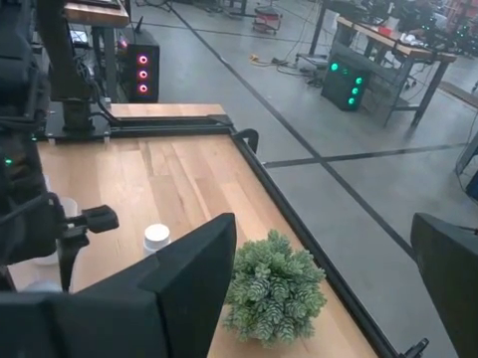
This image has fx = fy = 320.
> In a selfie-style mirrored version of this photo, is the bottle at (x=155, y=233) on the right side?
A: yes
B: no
A
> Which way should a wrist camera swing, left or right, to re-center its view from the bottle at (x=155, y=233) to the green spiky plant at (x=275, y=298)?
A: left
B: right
B
